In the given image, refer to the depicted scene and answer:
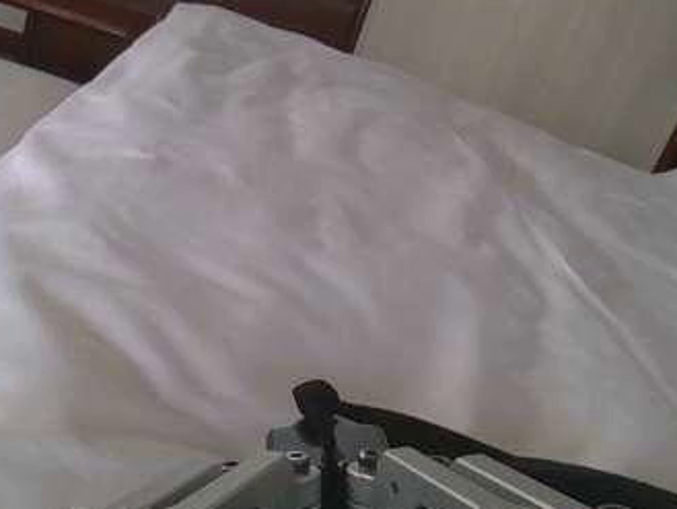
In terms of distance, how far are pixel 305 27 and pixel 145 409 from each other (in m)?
2.786

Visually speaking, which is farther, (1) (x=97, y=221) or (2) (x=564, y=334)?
(2) (x=564, y=334)

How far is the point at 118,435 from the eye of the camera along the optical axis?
25.6 cm

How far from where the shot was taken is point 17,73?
129.9 cm

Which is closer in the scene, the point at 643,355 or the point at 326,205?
the point at 643,355

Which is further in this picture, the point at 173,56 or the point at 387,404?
the point at 173,56

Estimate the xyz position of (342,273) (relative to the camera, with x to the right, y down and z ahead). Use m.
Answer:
(0.002, 0.011, 0.470)

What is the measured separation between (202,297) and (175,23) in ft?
3.135

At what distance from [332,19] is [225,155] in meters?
2.419

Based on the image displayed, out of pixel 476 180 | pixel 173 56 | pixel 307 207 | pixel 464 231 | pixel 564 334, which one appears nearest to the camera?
pixel 564 334

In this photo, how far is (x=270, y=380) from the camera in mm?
343

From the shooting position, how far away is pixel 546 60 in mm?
3555

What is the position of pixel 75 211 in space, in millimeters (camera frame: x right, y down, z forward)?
(-144, -24, 433)

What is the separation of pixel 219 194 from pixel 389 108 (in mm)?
535

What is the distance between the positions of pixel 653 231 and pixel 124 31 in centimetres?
94.7

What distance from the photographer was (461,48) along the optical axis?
137.40 inches

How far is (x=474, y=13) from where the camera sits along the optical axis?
3.445m

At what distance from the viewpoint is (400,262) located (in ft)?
1.704

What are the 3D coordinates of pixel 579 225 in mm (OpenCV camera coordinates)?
(246, -30, 855)

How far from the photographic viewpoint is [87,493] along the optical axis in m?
0.228

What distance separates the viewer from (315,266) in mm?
464

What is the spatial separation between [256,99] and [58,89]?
0.565 metres

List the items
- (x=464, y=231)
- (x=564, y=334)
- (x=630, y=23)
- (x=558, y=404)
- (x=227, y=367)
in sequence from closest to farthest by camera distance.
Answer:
(x=227, y=367) → (x=558, y=404) → (x=564, y=334) → (x=464, y=231) → (x=630, y=23)
